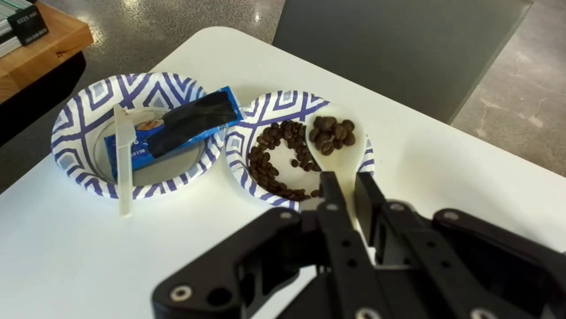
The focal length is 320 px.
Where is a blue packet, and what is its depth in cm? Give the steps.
Location: (209, 114)
Edges: (131, 150), (235, 101)
Size in pixels = sqrt((235 - 131)**2 + (150 - 101)**2) = 115 px
Physical size ~ 10.6 cm
Distance from the camera = focal length * physical size / size in pixels = 320 * 10.6 / 115 = 29.5 cm
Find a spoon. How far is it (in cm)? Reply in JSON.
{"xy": [342, 162], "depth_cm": 18.4}
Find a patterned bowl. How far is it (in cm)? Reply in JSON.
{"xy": [277, 106], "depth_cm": 35.6}
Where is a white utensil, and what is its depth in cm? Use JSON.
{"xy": [122, 121], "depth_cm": 31.7}
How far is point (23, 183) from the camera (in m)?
0.29
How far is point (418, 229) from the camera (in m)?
0.11
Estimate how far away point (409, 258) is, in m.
0.10
